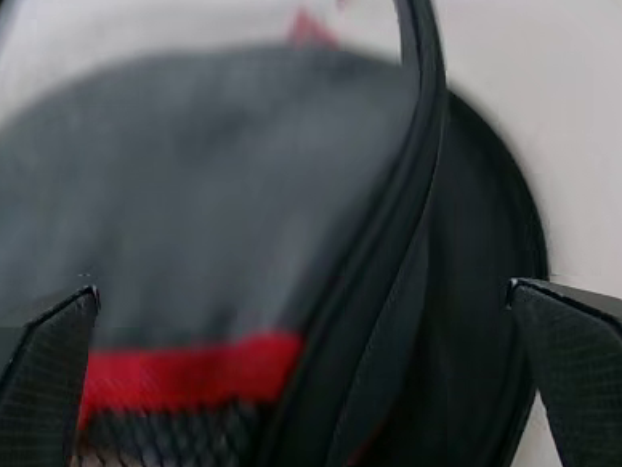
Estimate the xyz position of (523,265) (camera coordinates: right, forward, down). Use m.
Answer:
(0.061, 0.190, 0.009)

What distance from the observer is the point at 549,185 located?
217 millimetres

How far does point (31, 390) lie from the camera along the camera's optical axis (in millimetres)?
70

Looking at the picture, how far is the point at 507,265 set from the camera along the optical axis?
7.47 inches

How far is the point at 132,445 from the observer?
0.107 metres

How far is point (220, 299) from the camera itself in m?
0.121

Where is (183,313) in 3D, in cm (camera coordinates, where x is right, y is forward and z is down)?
(-2.5, 12.1, 1.6)

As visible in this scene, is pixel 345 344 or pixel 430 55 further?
pixel 430 55

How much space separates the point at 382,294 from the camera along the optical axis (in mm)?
115

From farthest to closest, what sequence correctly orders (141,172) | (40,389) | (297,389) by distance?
(141,172) → (297,389) → (40,389)

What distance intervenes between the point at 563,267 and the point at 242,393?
126 millimetres

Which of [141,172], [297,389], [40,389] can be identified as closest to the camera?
[40,389]

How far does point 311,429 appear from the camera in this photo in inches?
4.05

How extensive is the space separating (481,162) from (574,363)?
0.130 metres

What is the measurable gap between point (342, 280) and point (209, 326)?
27mm

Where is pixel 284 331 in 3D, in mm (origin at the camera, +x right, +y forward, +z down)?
(-5, 111, 17)

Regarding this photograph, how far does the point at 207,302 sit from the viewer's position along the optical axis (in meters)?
0.121

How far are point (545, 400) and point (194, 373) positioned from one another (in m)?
0.058

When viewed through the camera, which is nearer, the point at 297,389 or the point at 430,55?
the point at 297,389

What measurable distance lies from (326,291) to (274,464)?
0.031m

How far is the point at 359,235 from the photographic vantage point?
11.7 centimetres
